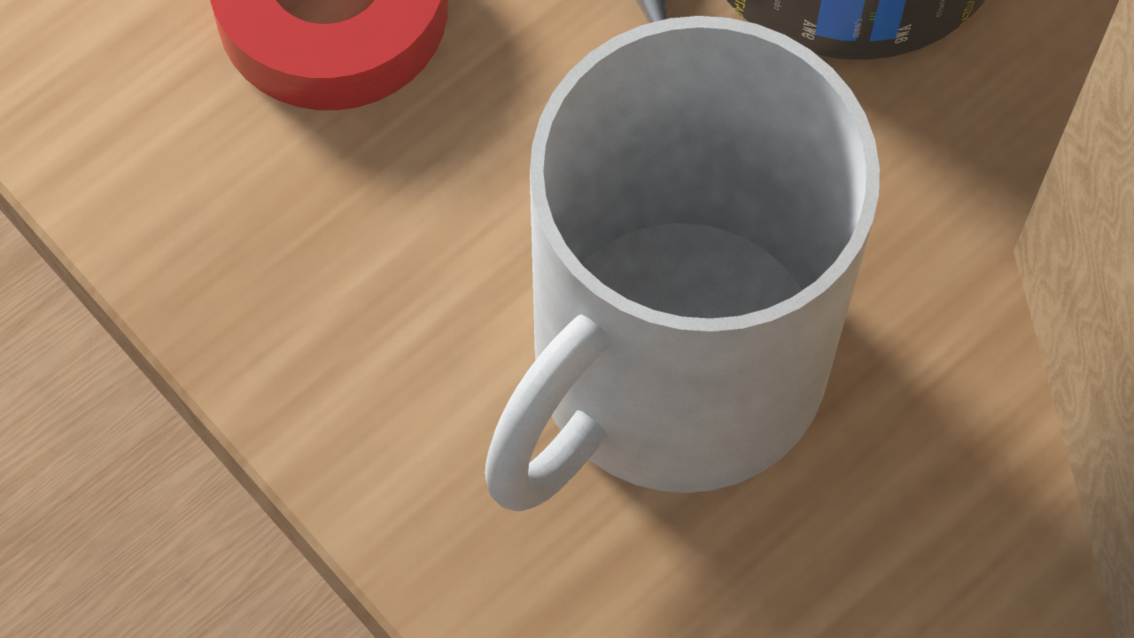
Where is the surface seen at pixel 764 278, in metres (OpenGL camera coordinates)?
(0.053, 0.011, -0.646)

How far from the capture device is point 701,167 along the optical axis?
2.034ft

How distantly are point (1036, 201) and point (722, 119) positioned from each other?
0.293ft

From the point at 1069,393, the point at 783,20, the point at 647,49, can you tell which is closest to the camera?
the point at 647,49

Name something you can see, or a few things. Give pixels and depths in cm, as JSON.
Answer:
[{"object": "mug", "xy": [686, 225], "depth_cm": 65.2}]

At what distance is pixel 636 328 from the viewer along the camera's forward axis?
53.2 centimetres

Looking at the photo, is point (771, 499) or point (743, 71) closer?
point (743, 71)

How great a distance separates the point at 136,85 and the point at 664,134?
0.161 m

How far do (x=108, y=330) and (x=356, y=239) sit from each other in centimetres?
7.6

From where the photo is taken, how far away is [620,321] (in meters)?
0.532

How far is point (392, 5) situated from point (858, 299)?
0.150m

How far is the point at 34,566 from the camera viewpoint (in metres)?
1.359

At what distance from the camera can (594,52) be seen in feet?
1.807

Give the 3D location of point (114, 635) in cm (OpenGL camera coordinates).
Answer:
(-25.1, -17.6, -134.3)

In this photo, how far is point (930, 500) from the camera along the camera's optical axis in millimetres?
627

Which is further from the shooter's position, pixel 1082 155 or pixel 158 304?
pixel 158 304

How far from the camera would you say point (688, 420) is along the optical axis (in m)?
0.577

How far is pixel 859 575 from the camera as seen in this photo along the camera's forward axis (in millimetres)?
619
